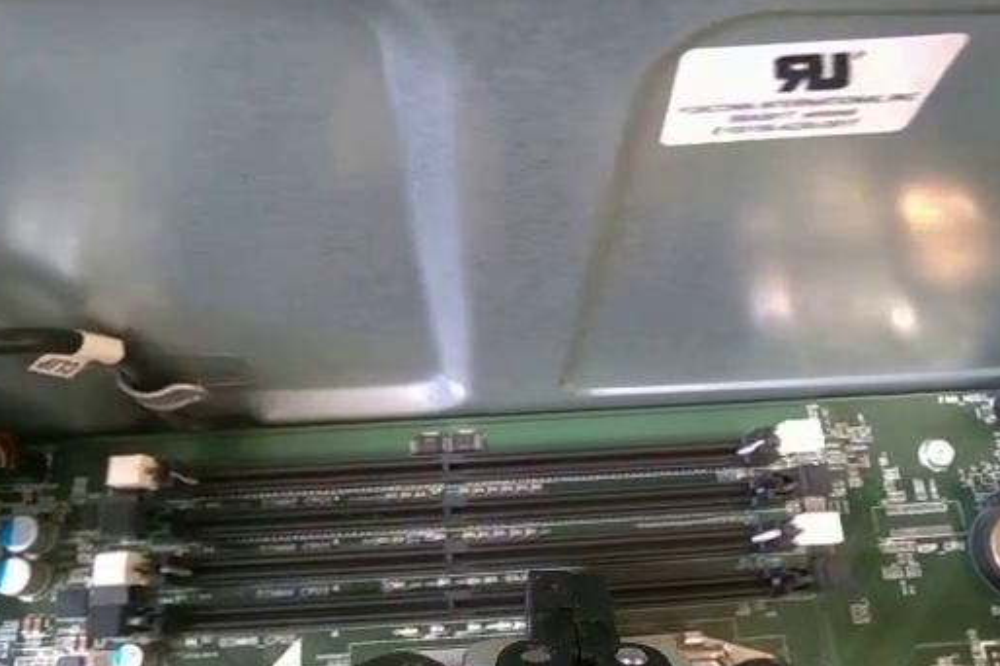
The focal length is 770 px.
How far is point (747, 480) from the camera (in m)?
0.179
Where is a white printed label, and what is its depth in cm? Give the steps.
Location: (827, 86)
Opposite edges: (670, 98), (939, 81)
Size in the image = √((939 − 670)² + (98 − 81)²) = 270 px
Physical size ≈ 3.0 cm
Depth = focal length × physical size / size in the image = 770 × 3.0 / 270 = 8.6 cm
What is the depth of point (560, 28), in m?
0.074
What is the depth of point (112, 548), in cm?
16.0
